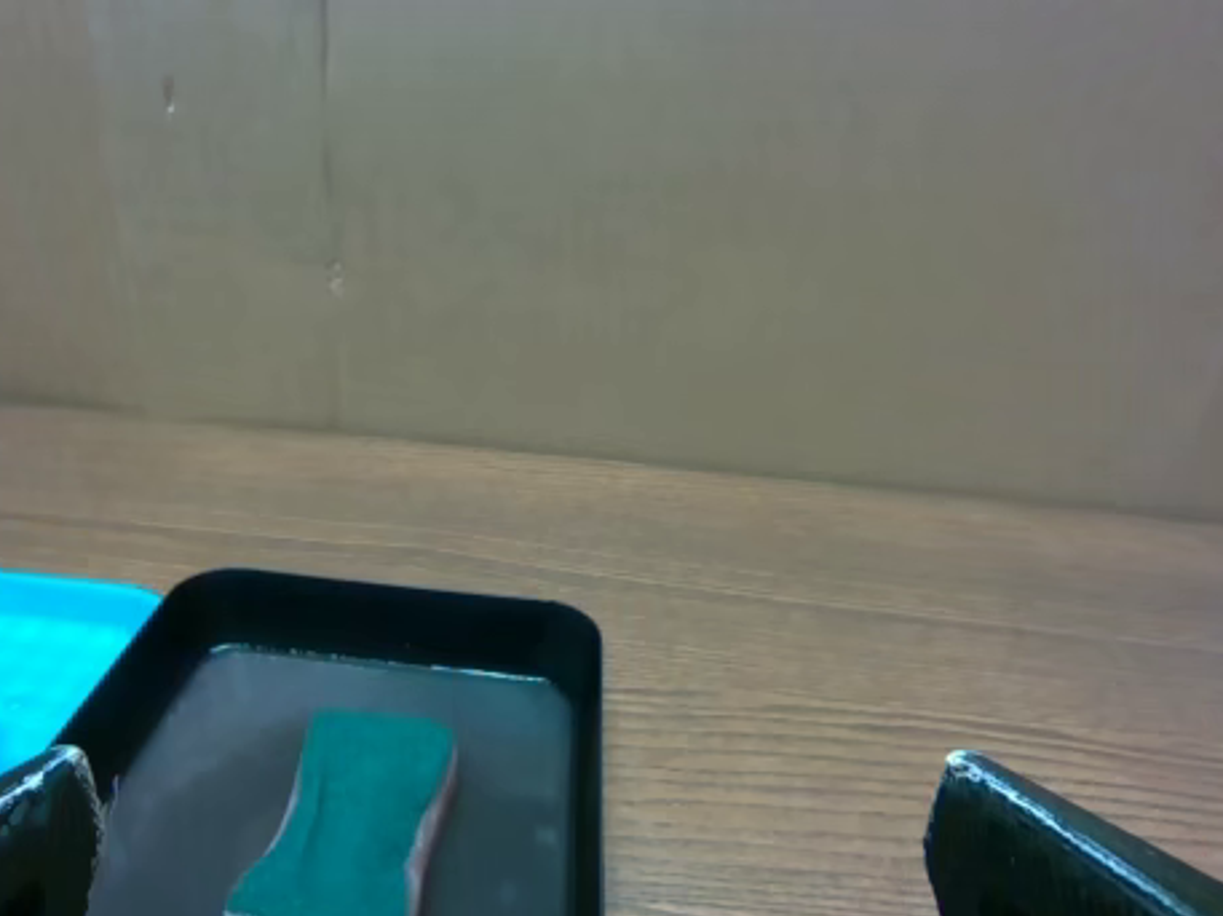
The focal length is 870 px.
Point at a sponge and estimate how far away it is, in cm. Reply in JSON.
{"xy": [322, 906], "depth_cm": 25.1}
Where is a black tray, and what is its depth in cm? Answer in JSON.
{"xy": [263, 646], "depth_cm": 40.0}
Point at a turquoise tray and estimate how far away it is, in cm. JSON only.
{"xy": [9, 638], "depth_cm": 39.5}
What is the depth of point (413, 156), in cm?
54.4
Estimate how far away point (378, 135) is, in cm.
54.1
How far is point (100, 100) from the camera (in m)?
0.547
